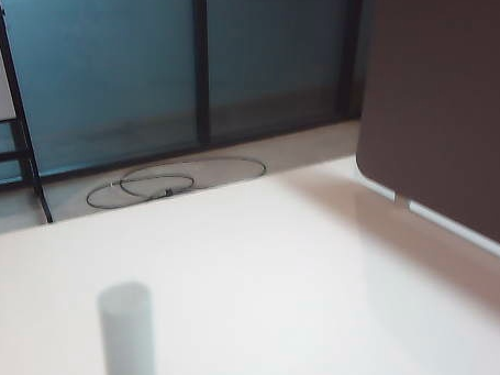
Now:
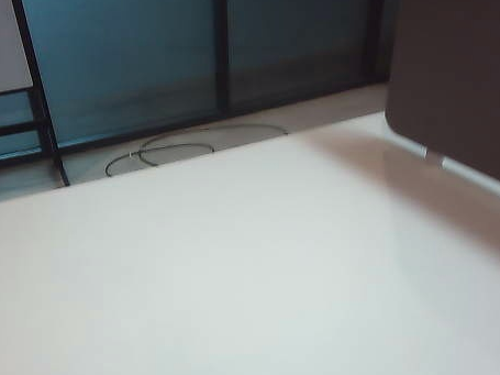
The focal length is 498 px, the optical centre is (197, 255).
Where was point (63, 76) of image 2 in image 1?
[46, 107]
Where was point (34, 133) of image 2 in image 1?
[15, 163]
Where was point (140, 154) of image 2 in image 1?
[121, 184]
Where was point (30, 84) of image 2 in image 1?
[13, 115]
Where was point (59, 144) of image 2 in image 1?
[41, 173]
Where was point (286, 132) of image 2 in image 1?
[265, 168]
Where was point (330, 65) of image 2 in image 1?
[306, 101]
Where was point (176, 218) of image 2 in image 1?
[158, 256]
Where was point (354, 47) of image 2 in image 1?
[329, 85]
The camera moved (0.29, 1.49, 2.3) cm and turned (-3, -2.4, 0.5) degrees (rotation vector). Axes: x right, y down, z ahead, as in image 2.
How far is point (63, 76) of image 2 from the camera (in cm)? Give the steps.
In image 1: (46, 107)
Lens distortion: small
Without the rotation = (46, 107) rotated by (3, 2.4, -0.5) degrees = (65, 81)
Parallax in y = 81 - 76 = 5 px, too small to triangulate
Estimated depth ≈ 239.2 cm
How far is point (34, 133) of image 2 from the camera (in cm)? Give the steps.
In image 1: (15, 163)
Lens distortion: small
Without the rotation = (15, 163) rotated by (3, 2.4, -0.5) degrees = (36, 139)
Parallax in y = 139 - 133 = 6 px, too small to triangulate
Estimated depth ≈ 243.7 cm
